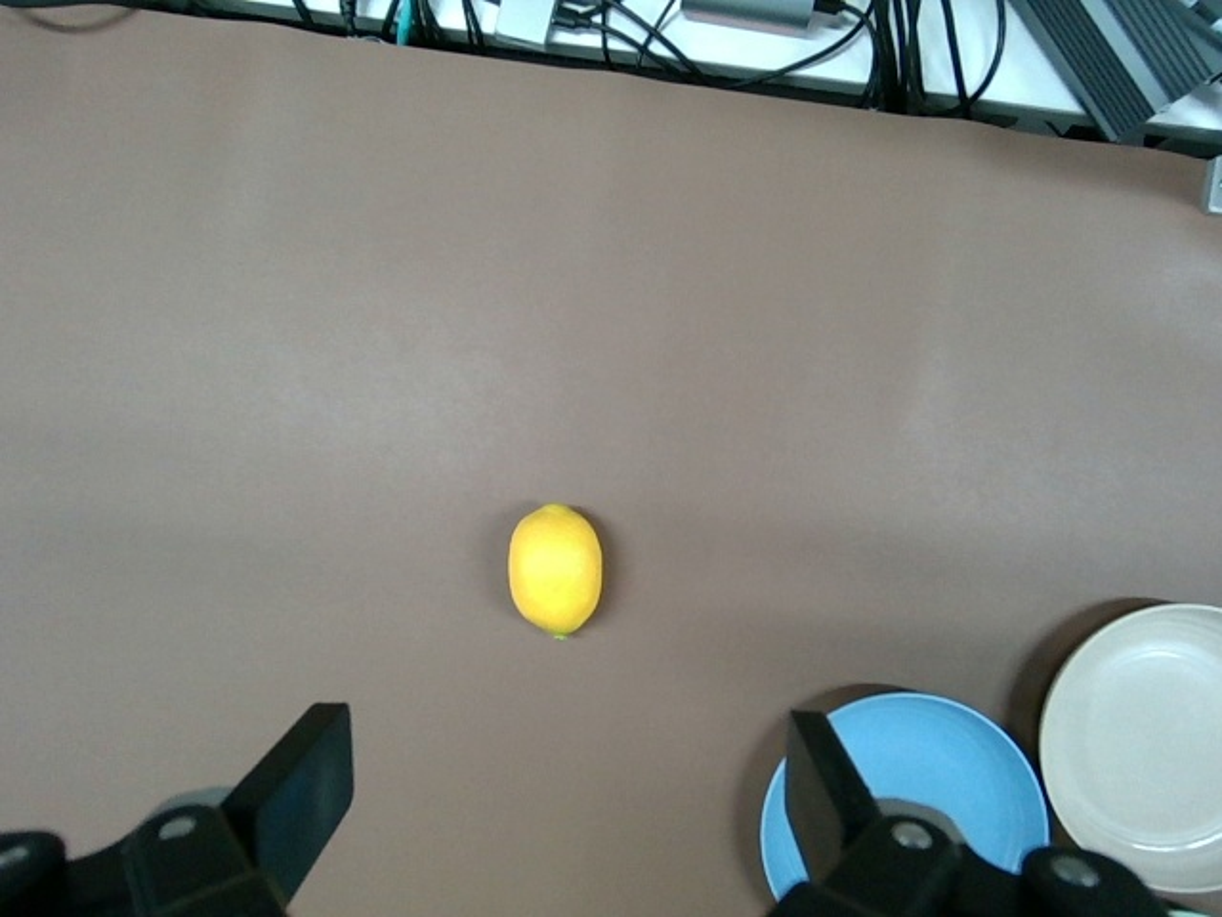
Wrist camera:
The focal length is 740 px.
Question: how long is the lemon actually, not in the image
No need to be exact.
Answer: 88 millimetres

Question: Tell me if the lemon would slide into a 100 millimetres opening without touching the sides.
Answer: yes

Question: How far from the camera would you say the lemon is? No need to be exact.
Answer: 484 millimetres

